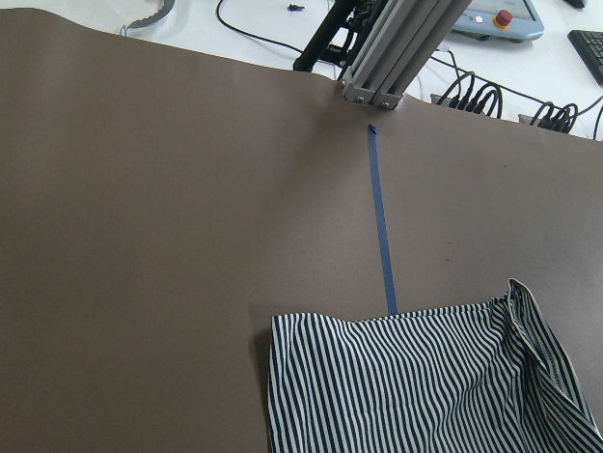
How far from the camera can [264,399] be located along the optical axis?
354 millimetres

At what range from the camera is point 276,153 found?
0.462m

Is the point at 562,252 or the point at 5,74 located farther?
the point at 562,252

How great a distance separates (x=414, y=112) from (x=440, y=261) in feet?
0.641

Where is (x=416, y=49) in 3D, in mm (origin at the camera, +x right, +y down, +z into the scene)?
(118, -181, 461)

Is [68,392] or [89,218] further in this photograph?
[89,218]

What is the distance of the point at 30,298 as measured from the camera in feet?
1.091

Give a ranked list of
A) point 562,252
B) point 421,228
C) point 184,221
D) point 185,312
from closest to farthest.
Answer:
point 185,312
point 184,221
point 421,228
point 562,252

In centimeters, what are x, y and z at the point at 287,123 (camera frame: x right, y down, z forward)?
(-1.6, -11.1, 48.3)

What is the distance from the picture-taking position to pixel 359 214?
461 mm

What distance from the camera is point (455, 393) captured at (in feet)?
1.299

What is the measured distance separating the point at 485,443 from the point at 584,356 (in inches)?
6.75

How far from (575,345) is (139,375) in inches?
17.26

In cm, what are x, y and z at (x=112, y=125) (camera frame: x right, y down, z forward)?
(-17.5, -9.4, 41.6)

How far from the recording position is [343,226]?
44.9 cm

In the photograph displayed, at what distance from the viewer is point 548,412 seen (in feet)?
1.336

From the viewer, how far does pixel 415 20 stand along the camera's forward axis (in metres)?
0.433

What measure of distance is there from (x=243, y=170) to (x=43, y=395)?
24.8 cm

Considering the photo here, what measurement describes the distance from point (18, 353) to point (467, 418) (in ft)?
1.194

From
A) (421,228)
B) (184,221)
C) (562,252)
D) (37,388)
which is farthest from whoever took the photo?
(562,252)

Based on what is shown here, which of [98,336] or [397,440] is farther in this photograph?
[397,440]

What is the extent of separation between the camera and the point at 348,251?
0.438 m

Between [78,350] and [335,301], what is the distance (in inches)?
8.36
